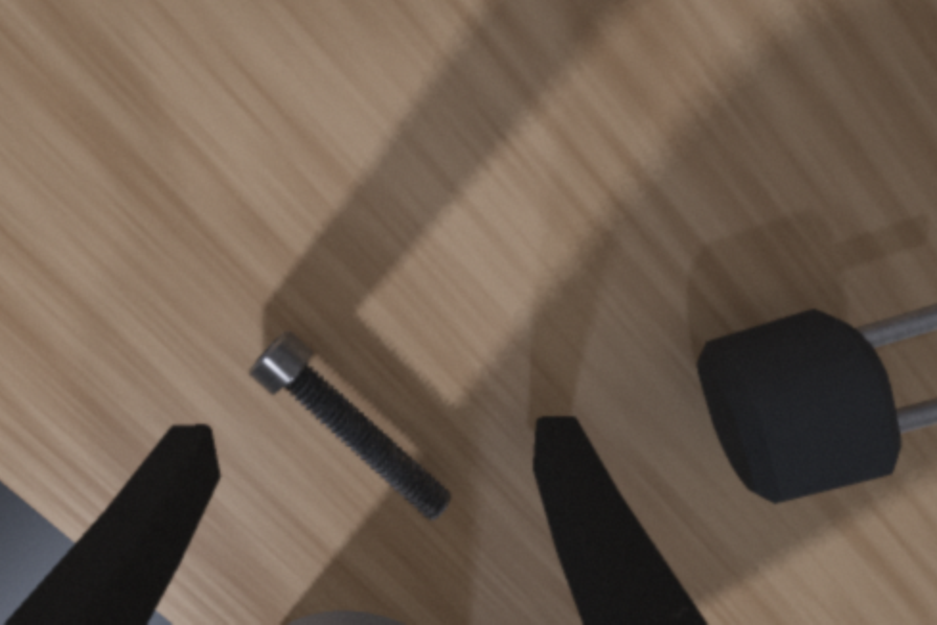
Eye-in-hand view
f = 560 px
[INFO] forward reach from the jaw tips to the spot at pixel [472, 319]: 1 cm.
[INFO] gripper-closest of the bolt and the plug: The bolt.
[INFO] the spot at pixel [773, 263] up/down offset (gripper frame): Up: 4 cm.
[INFO] the spot at pixel [286, 273] horizontal side vs hand: Left.
[INFO] wrist-cam vertical offset from the tool axis to the spot at pixel [286, 273]: Up: 3 cm.
[INFO] lateral correction for the spot at pixel [773, 263]: Right: 8 cm.
